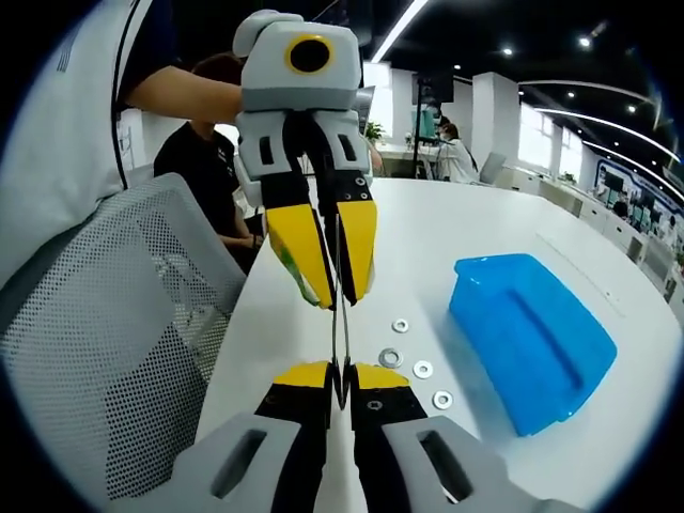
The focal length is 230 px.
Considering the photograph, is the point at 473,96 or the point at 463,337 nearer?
the point at 463,337

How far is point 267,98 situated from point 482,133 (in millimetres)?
4525

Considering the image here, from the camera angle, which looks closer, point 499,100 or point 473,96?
point 499,100

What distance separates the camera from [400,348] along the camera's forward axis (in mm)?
174

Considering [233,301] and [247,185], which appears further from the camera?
[233,301]

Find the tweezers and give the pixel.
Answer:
[340, 322]

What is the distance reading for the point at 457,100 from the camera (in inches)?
125.74

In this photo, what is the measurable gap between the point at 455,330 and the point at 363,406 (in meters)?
0.15

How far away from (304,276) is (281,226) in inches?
0.94

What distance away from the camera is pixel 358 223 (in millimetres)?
105

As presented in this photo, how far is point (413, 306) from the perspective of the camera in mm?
218

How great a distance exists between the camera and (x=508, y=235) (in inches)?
14.50

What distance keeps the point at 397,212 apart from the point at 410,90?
4301 millimetres

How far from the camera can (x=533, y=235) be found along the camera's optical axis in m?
0.38

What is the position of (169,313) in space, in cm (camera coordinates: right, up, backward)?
(-16.9, -5.1, -16.6)

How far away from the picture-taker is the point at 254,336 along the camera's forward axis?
184 millimetres

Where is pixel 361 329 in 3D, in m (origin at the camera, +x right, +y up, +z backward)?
(0.016, -0.061, -0.194)

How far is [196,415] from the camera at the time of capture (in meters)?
0.14
